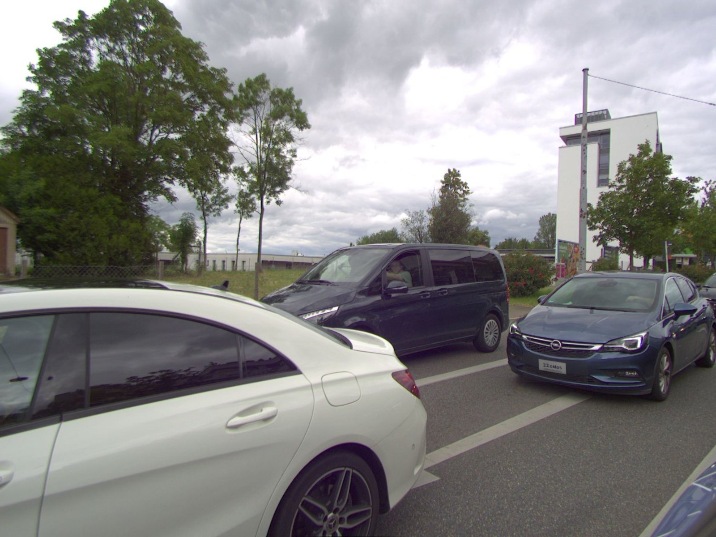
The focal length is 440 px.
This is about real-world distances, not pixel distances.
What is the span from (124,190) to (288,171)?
37.7 feet

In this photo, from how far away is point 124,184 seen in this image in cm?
2432

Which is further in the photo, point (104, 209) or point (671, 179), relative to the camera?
point (671, 179)

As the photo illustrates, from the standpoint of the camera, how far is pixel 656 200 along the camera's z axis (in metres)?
27.0

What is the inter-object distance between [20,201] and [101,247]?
367 centimetres

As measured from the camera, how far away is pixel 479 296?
7.51m

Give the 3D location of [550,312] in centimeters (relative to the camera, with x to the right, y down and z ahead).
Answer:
(251, 54, 584)

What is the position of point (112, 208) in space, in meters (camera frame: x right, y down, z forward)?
(-14.37, -3.36, 25.76)

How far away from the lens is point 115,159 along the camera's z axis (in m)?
23.2

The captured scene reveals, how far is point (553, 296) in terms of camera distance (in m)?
6.60

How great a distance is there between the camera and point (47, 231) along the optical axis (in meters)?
21.0

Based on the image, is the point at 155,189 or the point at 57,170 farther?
the point at 155,189

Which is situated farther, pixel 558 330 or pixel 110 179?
pixel 110 179

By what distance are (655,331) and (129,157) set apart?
77.7 ft

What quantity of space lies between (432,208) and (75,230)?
5353 cm

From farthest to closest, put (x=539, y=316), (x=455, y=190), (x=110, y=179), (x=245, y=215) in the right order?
(x=455, y=190), (x=245, y=215), (x=110, y=179), (x=539, y=316)

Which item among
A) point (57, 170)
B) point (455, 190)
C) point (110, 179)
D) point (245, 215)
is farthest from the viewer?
point (455, 190)

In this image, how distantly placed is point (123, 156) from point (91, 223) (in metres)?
3.64

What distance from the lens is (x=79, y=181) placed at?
69.9ft

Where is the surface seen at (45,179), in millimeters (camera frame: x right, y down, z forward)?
(-14334, -3936, 20096)

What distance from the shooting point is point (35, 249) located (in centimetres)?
2060

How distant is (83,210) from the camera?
2134 centimetres

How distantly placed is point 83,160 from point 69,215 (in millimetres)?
3599
